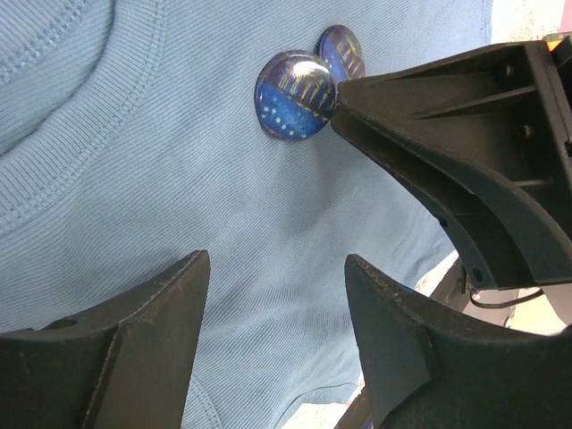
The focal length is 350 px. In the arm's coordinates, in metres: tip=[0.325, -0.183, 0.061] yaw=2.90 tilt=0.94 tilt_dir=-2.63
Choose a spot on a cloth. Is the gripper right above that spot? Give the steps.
Cloth: pixel (139, 161)
Going straight down, the gripper lands at: (219, 236)
Offset right in the image ~ -0.037 m
Offset up in the image ~ 0.041 m
Image right, in the arm's axes = (cos(yaw), sin(yaw)) = (cos(2.90), sin(2.90)) = (-0.971, 0.239)
Image up, in the arm's axes = (-sin(yaw), cos(yaw)) = (-0.239, -0.971)
Move = offset right * image right + offset up * image up = -0.037 * (-0.971, 0.239) + 0.041 * (-0.239, -0.971) = (0.026, -0.049) m
New position = tip + move = (0.325, -0.183) + (0.026, -0.049) = (0.351, -0.232) m
Distance to move = sqrt(0.026**2 + (-0.049)**2) = 0.055 m
Lined up (within 0.02 m)? 0.055 >= 0.02, so no
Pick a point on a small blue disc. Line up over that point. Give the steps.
Small blue disc: pixel (295, 91)
Going straight down, the gripper lands at: (219, 236)
Offset right in the image ~ 0.037 m
Offset up in the image ~ 0.070 m
Image right, in the arm's axes = (cos(yaw), sin(yaw)) = (cos(2.90), sin(2.90)) = (-0.971, 0.239)
Image up, in the arm's axes = (-sin(yaw), cos(yaw)) = (-0.239, -0.971)
Move = offset right * image right + offset up * image up = 0.037 * (-0.971, 0.239) + 0.070 * (-0.239, -0.971) = (-0.053, -0.059) m
New position = tip + move = (0.325, -0.183) + (-0.053, -0.059) = (0.272, -0.242) m
Distance to move = sqrt((-0.053)**2 + (-0.059)**2) = 0.079 m
Lined up to begin with (within 0.02 m)? 0.079 >= 0.02, so no
